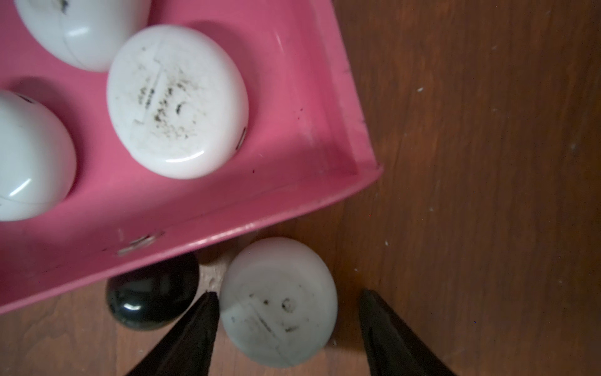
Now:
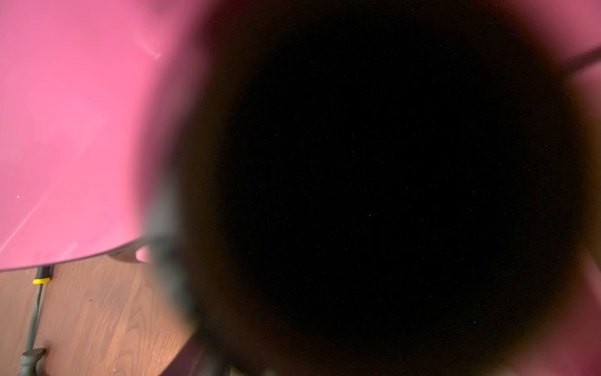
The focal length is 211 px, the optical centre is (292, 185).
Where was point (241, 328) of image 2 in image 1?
moved
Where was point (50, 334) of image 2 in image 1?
out of view
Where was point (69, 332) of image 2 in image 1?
out of view
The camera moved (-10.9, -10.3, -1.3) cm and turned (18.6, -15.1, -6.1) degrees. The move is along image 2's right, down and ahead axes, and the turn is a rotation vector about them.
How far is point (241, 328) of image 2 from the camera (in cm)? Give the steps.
Match in image 1: it moved, so can't triangulate
Depth ≈ 7.5 cm
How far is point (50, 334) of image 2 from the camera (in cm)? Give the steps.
Match in image 1: out of view, so can't triangulate
Depth ≈ 23.7 cm
